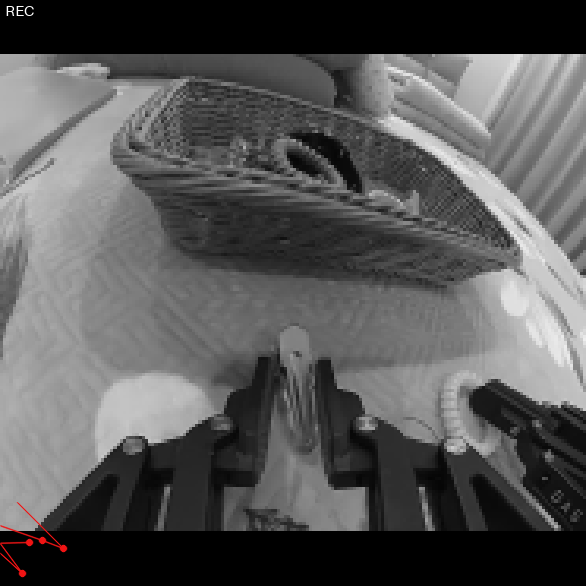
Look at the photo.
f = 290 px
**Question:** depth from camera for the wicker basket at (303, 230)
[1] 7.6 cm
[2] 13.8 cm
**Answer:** 2

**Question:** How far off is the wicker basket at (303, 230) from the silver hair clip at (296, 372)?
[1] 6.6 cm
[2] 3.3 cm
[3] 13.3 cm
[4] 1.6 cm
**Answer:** 1

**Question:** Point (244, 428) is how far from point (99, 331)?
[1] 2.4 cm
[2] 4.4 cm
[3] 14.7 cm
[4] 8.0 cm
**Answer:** 4

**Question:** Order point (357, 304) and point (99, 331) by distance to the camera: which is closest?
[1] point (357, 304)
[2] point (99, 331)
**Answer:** 2

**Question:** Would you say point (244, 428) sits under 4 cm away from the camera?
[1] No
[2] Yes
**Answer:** 1

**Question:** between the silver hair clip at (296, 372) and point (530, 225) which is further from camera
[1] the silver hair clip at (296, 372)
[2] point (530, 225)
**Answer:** 2

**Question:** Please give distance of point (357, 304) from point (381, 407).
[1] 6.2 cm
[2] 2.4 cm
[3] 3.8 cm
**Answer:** 1

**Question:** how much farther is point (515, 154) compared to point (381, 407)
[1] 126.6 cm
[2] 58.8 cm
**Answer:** 1

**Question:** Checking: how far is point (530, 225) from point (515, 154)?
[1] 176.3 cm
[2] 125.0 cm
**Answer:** 2

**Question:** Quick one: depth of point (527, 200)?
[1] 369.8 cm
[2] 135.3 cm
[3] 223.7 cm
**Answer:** 2

